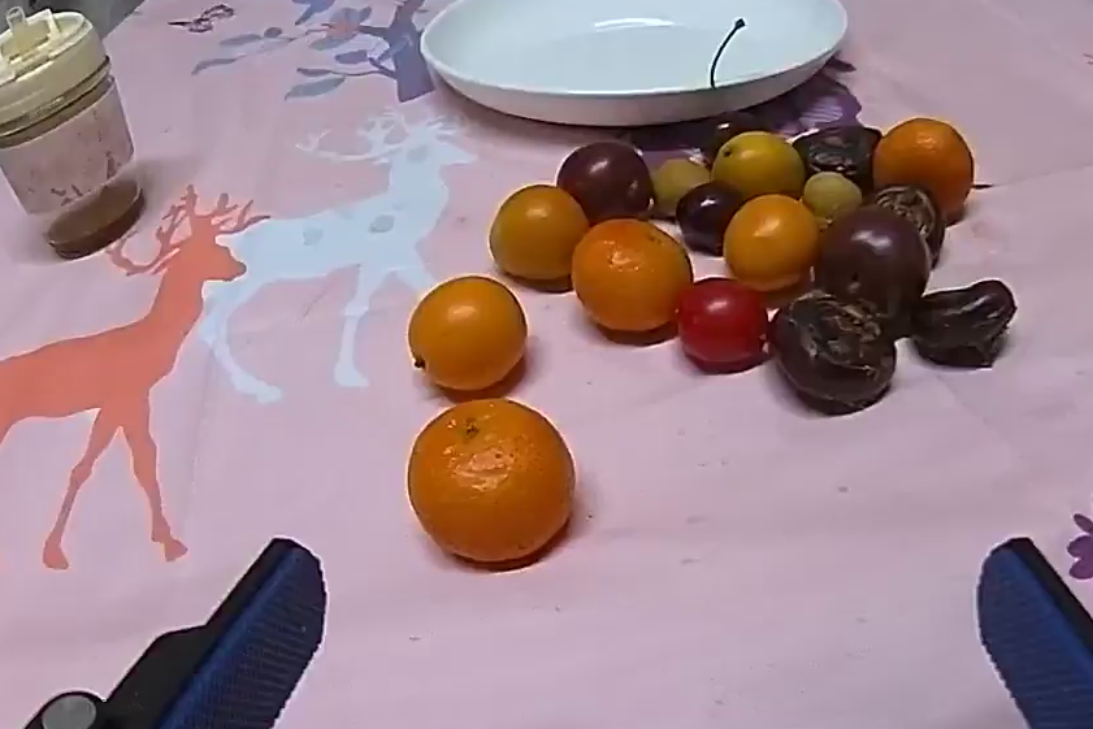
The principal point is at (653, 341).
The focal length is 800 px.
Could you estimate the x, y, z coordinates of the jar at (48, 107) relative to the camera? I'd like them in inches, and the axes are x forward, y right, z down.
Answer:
(12.0, -11.7, -4.3)
